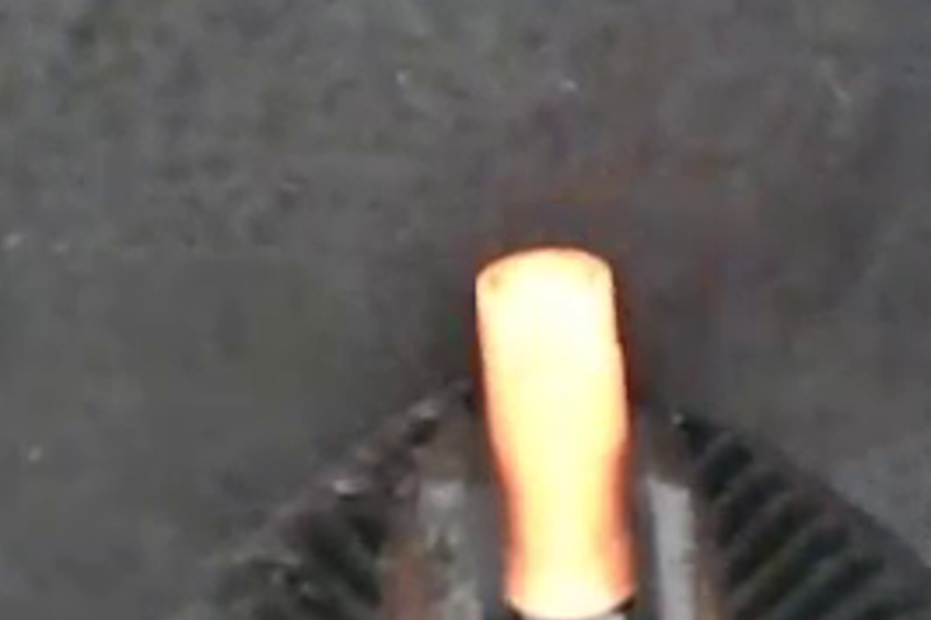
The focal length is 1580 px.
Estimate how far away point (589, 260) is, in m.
0.115
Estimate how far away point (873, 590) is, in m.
0.105
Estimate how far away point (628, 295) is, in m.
0.118
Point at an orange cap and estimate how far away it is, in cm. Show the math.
Position in the image: (554, 401)
Endpoints: (541, 249), (578, 619)
Size in the image = √((578 - 541)² + (619 - 249)²) = 372 px
Physical size ≈ 2.8 cm
Distance from the camera = focal length · physical size / size in the image = 1580 · 2.8 / 372 = 11.9 cm
